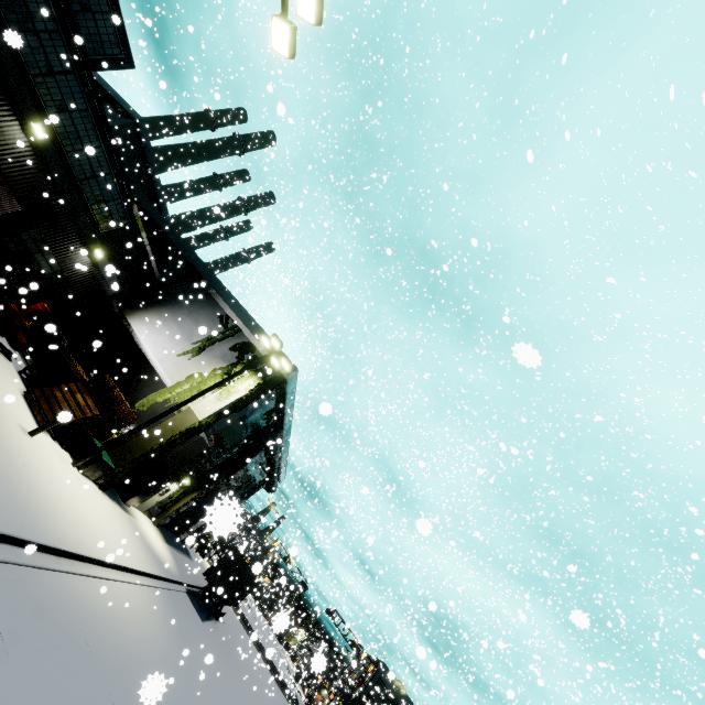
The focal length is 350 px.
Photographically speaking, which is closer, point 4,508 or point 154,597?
point 4,508

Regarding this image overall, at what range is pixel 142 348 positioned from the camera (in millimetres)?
23594

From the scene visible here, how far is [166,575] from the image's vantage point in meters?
18.0

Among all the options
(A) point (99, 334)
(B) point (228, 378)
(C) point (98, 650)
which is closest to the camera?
(C) point (98, 650)

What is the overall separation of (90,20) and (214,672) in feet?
96.9

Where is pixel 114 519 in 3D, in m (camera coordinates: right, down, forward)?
(-10.23, 7.16, 15.12)

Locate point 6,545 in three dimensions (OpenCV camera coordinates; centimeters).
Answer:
(-701, 391, 713)

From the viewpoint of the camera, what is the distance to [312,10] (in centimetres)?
746

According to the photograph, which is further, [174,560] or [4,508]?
[174,560]

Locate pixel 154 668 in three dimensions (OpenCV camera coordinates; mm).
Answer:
(-5977, 9541, 10656)

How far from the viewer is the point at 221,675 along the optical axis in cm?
1781

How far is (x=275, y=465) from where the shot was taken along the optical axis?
29.0 m

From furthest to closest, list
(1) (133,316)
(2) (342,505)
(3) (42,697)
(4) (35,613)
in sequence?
(1) (133,316)
(2) (342,505)
(4) (35,613)
(3) (42,697)

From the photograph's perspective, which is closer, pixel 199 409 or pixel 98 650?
pixel 98 650

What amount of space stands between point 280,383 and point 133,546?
33.5 ft

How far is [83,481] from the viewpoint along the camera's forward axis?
14.1m

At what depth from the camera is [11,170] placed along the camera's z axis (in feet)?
45.6

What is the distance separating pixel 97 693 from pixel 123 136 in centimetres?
4093

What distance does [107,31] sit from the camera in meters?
15.3

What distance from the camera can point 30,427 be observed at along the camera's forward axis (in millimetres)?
12078

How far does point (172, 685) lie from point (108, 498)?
8593 mm

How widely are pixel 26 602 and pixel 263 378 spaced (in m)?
13.6

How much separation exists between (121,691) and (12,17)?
783 inches
